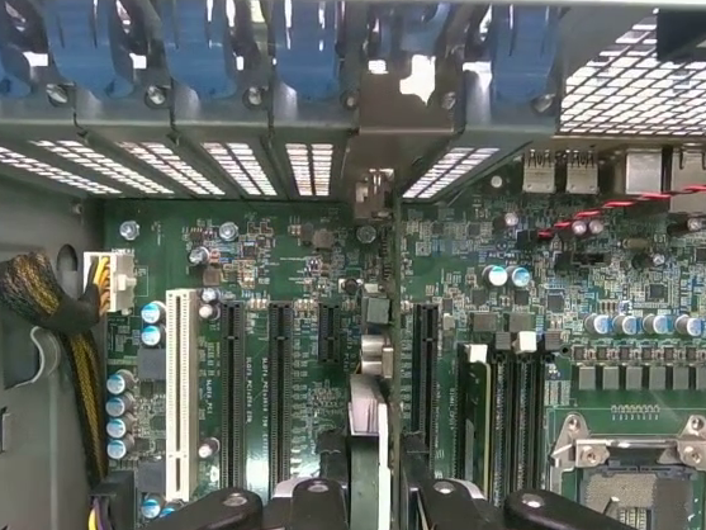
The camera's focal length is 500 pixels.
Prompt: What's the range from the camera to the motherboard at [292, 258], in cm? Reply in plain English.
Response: From the lens, the motherboard at [292, 258] is about 21.3 centimetres away.

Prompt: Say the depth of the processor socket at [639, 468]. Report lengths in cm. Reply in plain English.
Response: The distance from the camera to the processor socket at [639, 468] is 21.8 centimetres.

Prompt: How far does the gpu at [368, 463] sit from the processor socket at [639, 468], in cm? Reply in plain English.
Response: Going straight from the processor socket at [639, 468] to the gpu at [368, 463] covers 15.6 centimetres.

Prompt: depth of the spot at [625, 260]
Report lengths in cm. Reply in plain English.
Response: The distance between the lens and the spot at [625, 260] is 22.1 centimetres.

